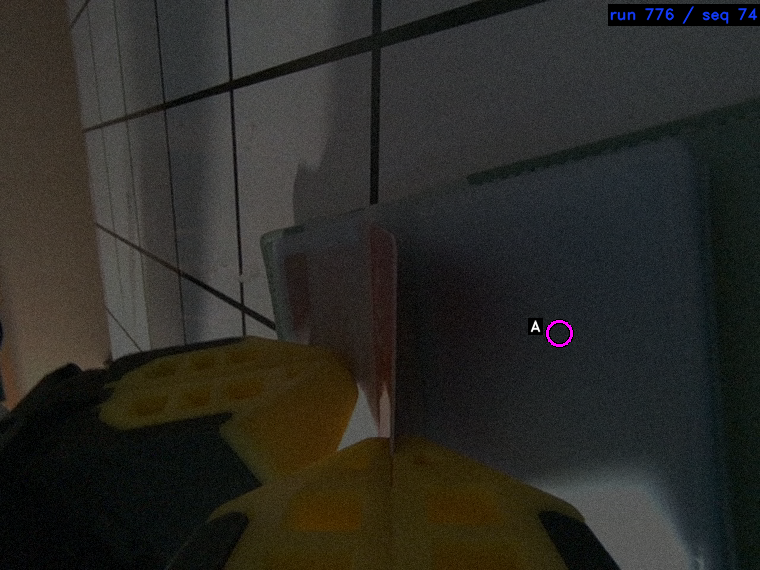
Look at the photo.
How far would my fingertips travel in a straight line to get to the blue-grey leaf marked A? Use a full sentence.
The gap from the gripper tips to the blue-grey leaf marked A is around 0.042 m.
